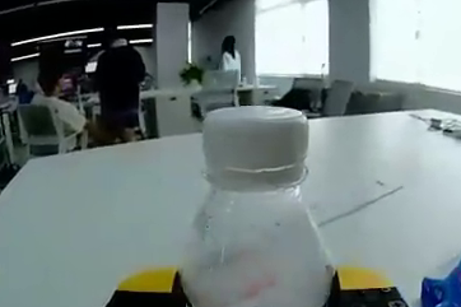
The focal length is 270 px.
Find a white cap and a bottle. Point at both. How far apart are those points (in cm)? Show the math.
White cap: pixel (255, 145), depth ≈ 7.2 cm
Bottle: pixel (255, 269), depth ≈ 7.7 cm
Difference across the image ≈ 3.7 cm
Depth difference = 7.7 - 7.2 = 0.5 cm
Distance = √(difference across the image² + depth difference²) = √(3.7² + 0.5²) = 3.7 cm
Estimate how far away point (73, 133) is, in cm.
183.4
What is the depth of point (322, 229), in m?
0.33
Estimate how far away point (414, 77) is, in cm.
220.2
